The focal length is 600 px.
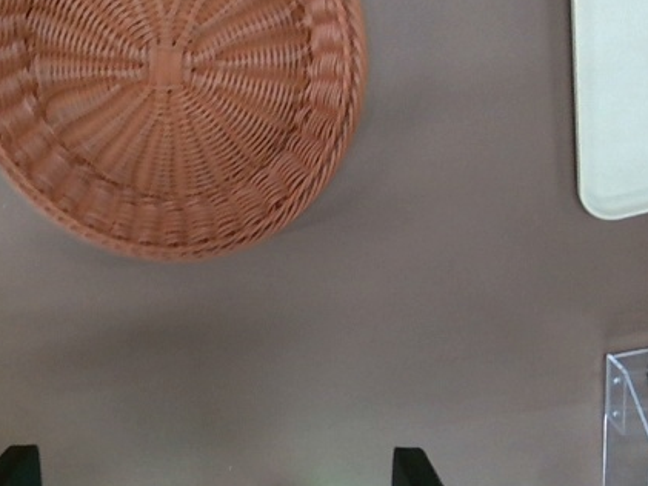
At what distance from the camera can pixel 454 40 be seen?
48.7 cm

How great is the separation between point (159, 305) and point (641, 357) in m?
0.478

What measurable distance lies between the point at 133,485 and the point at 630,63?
627 mm

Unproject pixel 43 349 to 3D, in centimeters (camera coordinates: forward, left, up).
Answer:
(55.8, 27.5, -10.5)

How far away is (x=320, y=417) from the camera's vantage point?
0.619 meters

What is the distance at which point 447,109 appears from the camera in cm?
50.7

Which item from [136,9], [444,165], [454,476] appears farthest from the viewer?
[454,476]

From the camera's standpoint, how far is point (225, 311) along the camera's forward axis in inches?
22.09

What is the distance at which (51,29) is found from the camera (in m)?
0.440

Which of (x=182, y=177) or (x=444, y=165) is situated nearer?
(x=182, y=177)

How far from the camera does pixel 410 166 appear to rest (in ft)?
1.715

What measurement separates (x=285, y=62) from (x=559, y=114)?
23.3 centimetres

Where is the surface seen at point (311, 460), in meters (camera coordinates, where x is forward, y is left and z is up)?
(0.641, 0.014, -0.237)

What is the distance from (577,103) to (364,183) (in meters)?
0.184

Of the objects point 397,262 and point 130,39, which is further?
point 397,262

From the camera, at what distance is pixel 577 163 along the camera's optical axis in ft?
1.746

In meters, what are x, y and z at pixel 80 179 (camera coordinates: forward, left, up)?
(0.477, 0.201, 0.053)

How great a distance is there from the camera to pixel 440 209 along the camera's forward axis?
54.2 cm

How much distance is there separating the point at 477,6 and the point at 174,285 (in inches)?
13.60

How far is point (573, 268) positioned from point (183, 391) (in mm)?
394

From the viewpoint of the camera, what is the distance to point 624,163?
0.539m

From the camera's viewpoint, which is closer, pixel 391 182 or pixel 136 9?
pixel 136 9

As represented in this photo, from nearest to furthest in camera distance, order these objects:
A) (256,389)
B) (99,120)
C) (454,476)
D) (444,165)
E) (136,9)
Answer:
(136,9) < (99,120) < (444,165) < (256,389) < (454,476)
